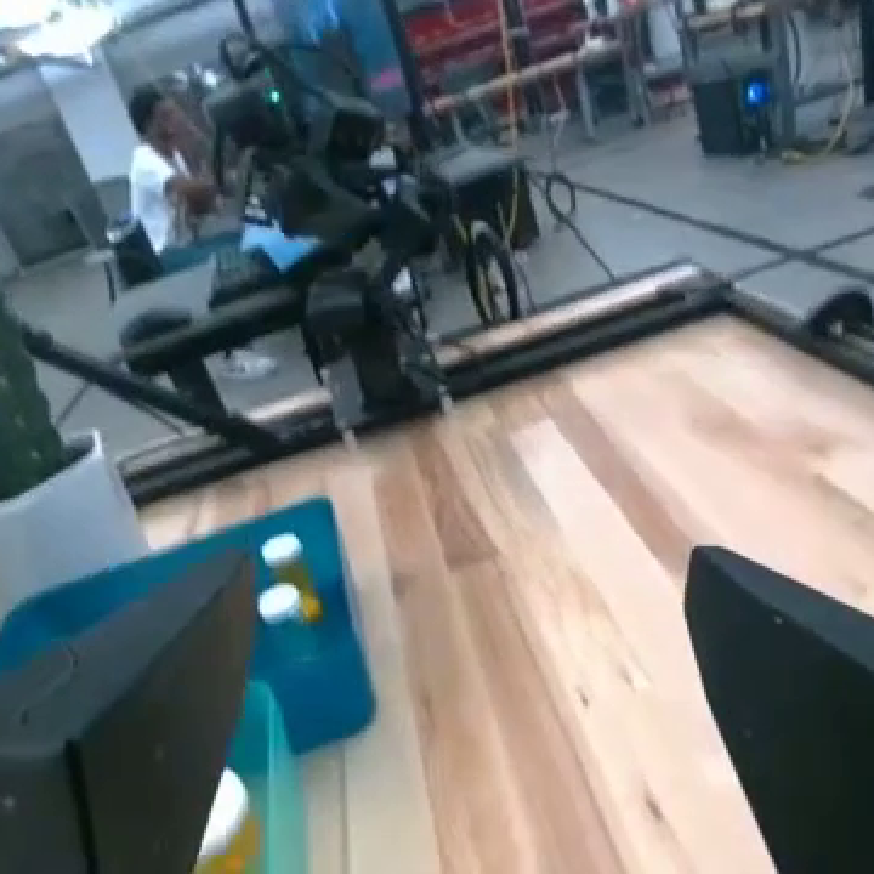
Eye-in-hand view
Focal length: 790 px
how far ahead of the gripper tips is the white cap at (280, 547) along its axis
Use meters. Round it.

0.39 meters.

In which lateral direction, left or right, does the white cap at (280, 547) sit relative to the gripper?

Left.

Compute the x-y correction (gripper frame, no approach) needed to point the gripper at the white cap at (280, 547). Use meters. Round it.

Left: 0.09 meters; down: 0.20 meters.

